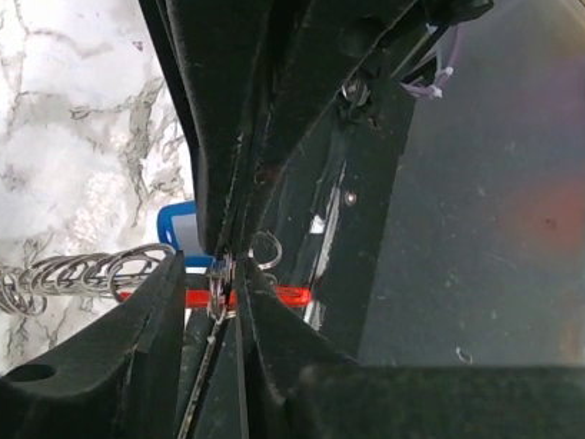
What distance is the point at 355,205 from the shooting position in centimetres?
48.5

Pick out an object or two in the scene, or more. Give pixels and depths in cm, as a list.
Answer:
- flat metal key (219, 290): 15.7 cm

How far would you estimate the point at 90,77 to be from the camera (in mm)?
351

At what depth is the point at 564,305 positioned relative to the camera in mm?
681

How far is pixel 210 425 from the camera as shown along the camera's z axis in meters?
0.376

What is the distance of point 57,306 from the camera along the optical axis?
1.050 feet

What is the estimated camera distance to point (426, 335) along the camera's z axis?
20.53 inches

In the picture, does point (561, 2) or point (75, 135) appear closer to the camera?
point (75, 135)

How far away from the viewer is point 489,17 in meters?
0.670

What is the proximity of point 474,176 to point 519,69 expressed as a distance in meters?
0.184

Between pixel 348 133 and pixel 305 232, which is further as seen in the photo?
pixel 348 133

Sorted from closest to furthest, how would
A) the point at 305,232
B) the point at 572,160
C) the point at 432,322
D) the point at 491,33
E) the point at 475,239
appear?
the point at 305,232, the point at 432,322, the point at 475,239, the point at 491,33, the point at 572,160

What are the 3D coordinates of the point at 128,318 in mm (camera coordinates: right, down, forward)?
(-29, 17, 97)

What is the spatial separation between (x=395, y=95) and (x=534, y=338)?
30.6 centimetres

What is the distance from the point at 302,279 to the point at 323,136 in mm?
123

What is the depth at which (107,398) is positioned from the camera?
60mm

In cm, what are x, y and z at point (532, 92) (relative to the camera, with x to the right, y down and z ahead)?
(29.1, -15.6, 70.7)

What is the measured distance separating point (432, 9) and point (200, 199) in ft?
1.221
